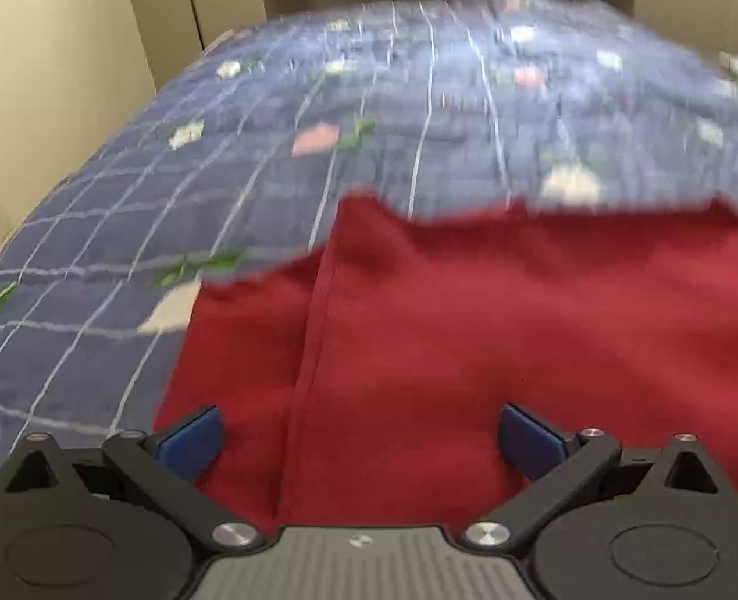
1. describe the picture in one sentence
A gripper's open jaws are in front of a red cloth lying on a bed with a blue floral, white-lined cover.
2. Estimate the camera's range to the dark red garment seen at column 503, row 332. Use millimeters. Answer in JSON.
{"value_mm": 191}
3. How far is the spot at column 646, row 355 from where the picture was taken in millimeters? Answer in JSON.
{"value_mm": 175}
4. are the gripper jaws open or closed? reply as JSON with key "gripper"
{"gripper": "open"}
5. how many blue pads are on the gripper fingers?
two pads
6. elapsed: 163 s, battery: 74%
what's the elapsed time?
The elapsed time is 163 s.
